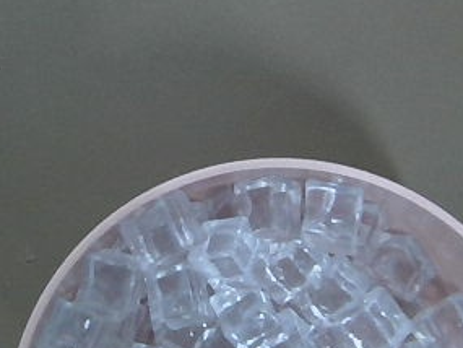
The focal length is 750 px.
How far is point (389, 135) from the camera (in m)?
0.363
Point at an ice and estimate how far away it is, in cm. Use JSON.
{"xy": [330, 200], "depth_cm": 29.3}
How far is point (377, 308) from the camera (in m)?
0.308
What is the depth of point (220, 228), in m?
0.297
